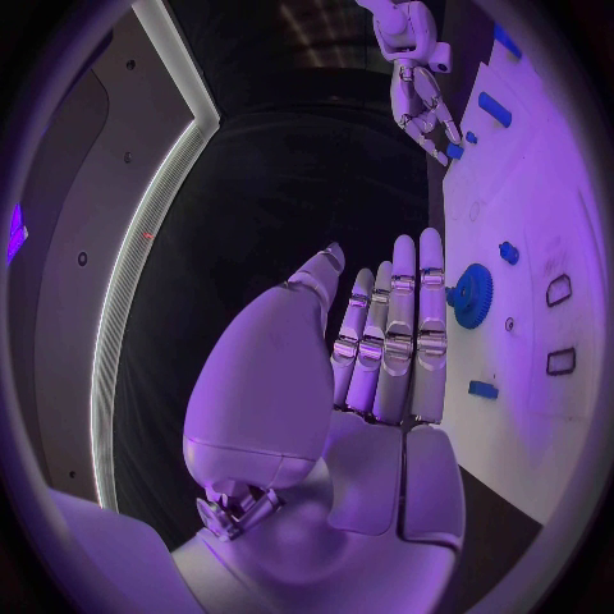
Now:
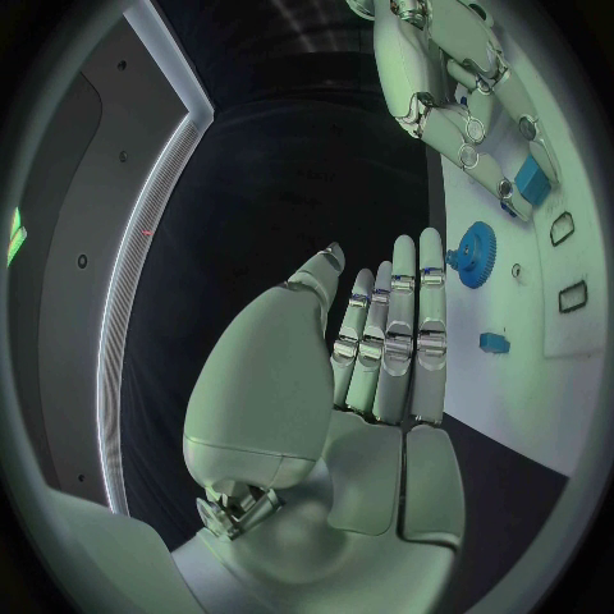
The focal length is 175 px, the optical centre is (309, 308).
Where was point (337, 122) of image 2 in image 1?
[340, 138]
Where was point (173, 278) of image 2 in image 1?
[171, 283]
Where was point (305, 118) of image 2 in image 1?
[309, 132]
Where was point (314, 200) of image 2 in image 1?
[314, 217]
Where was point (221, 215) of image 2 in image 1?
[222, 225]
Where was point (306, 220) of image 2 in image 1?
[306, 237]
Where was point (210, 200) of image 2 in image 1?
[212, 208]
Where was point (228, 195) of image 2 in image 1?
[229, 205]
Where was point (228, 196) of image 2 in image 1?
[229, 206]
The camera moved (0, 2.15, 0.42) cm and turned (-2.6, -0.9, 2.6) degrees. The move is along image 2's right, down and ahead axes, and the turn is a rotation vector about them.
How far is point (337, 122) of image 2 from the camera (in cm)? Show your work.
Match in image 1: (340, 138)
Lens distortion: too large to triangulate
Depth by eye ≈ 68.5 cm
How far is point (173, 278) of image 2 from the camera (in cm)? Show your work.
Match in image 1: (171, 283)
Lens distortion: too large to triangulate
Depth by eye ≈ 71.1 cm
